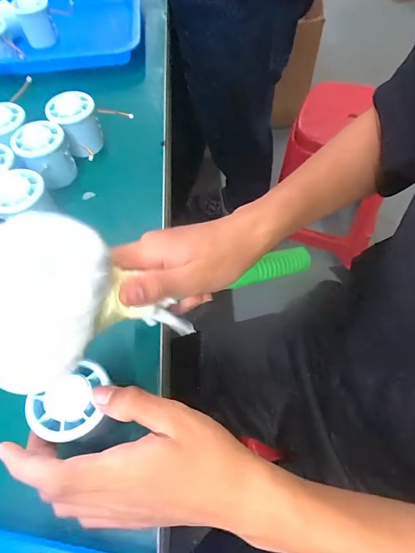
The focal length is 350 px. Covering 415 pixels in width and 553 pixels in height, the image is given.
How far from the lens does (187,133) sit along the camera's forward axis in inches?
39.54

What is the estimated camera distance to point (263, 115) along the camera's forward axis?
102.1 cm

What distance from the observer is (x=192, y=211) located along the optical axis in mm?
1269

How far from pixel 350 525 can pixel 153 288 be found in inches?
7.93

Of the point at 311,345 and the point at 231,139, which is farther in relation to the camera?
the point at 231,139

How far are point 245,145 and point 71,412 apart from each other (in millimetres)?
1037

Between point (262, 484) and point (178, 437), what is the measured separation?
61 mm

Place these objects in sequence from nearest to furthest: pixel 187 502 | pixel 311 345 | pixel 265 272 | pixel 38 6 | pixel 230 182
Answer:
pixel 187 502
pixel 265 272
pixel 311 345
pixel 38 6
pixel 230 182

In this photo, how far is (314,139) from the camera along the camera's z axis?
869 millimetres

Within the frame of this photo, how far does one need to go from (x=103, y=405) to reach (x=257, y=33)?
0.780 meters

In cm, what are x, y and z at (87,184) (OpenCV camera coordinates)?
(-21.3, -16.3, 61.6)

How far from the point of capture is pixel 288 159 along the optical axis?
39.81 inches

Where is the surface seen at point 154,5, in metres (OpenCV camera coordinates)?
(-0.100, -0.508, 0.653)

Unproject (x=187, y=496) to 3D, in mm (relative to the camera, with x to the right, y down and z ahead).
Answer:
(-12, 135, 214)

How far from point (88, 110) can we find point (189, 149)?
2.263 feet

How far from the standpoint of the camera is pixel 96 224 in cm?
67.5

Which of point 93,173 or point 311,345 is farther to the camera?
point 93,173

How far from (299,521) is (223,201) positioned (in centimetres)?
113.6

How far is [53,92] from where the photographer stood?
587 millimetres

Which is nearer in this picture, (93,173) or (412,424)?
(412,424)

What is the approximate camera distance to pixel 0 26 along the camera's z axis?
526 millimetres

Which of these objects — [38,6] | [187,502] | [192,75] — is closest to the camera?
[187,502]

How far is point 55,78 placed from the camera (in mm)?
557
